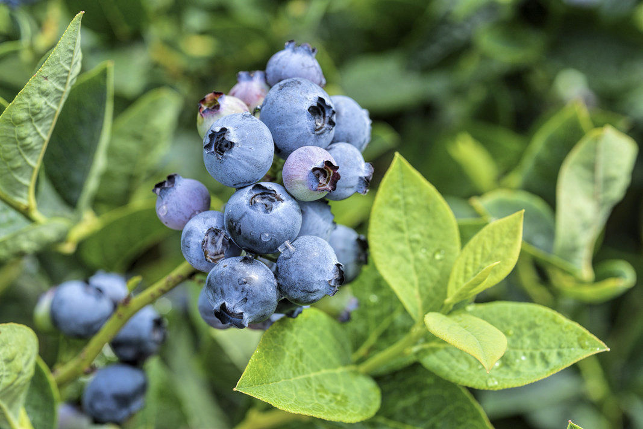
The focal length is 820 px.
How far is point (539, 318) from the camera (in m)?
0.179
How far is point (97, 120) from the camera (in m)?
0.214
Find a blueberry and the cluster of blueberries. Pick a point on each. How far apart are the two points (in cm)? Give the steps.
Blueberry: pixel (298, 115), depth ≈ 15.9 cm
Cluster of blueberries: pixel (264, 211), depth ≈ 15.3 cm
Offset in the image plane ≈ 1.9 cm
Depth offset = 15.9 − 15.3 = 0.6 cm
Straight-line distance = √(offset in the image plane² + depth offset²) = √(1.9² + 0.6²) = 2.0 cm
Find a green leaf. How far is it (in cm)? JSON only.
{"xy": [524, 347], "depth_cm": 17.6}
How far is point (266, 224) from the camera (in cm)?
15.2
